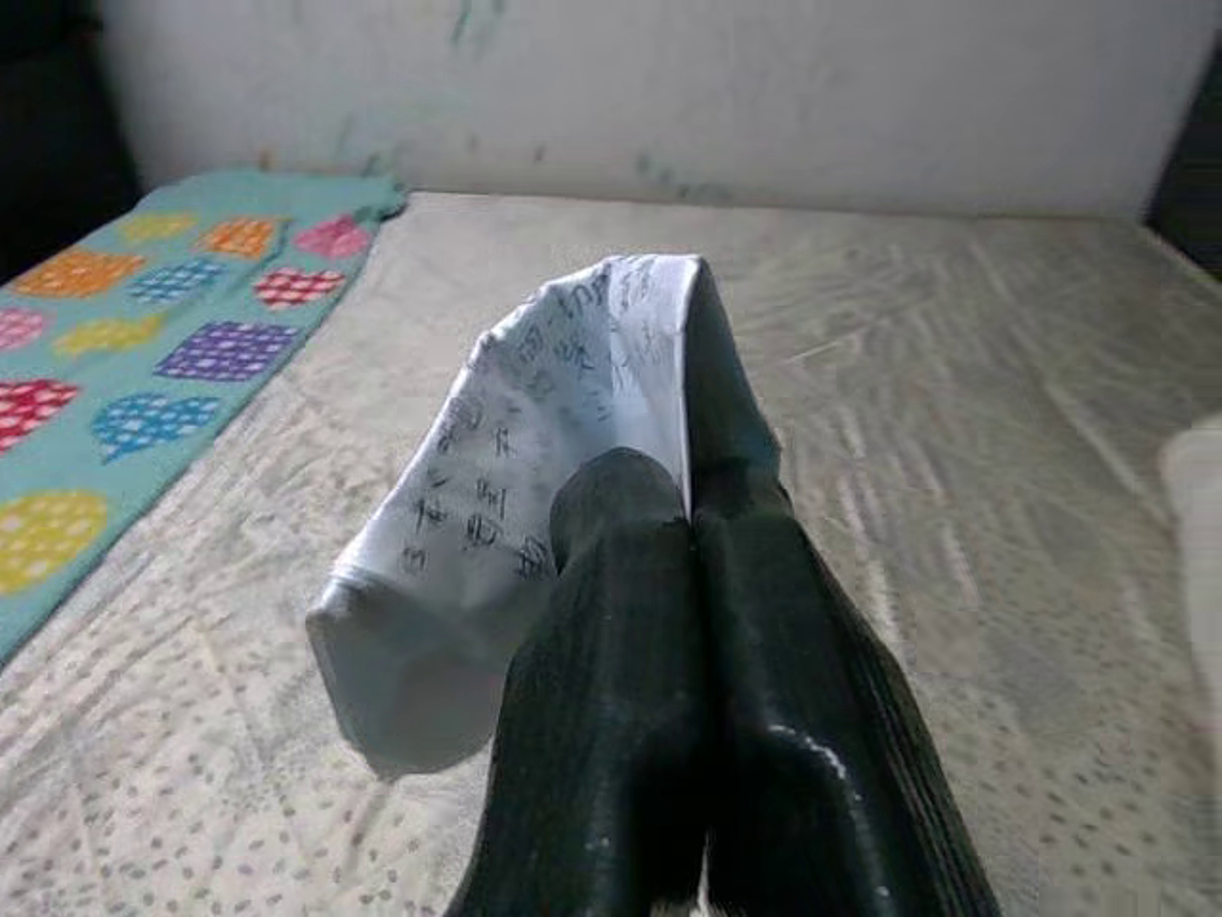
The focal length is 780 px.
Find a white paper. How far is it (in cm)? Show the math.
Location: (510, 503)
Edges: (336, 716), (694, 285)
Apparent span = sqrt((694 - 336)^2 + (716 - 285)^2) = 560 px
Actual span: about 6.9 cm
Distance from the camera = focal length * actual span / apparent span = 780 * 6.9 / 560 = 9.6 cm
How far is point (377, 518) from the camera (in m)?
0.09
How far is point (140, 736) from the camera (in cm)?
52.5
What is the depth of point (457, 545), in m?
0.09
